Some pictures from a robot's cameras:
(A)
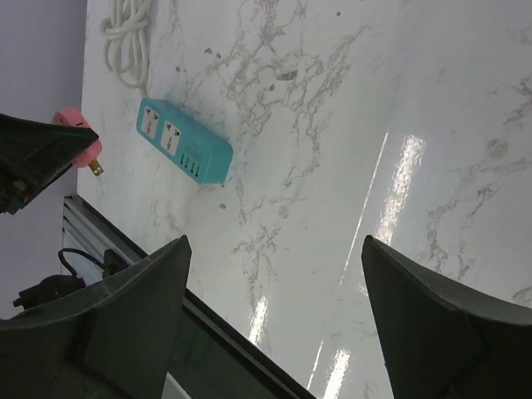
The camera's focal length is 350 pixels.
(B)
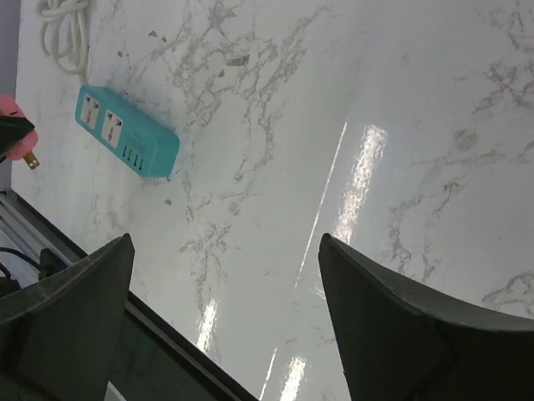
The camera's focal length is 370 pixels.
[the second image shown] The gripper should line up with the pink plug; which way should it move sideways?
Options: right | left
left
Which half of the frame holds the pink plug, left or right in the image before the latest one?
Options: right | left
left
